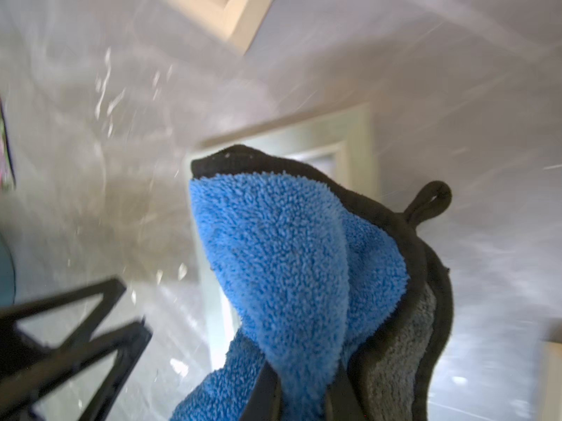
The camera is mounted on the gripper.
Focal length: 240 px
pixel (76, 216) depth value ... 28.1 cm
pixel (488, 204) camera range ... 13.8 cm
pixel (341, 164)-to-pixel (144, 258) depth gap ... 7.8 cm
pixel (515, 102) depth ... 13.1 cm
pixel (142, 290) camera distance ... 25.0 cm
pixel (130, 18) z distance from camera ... 23.3 cm
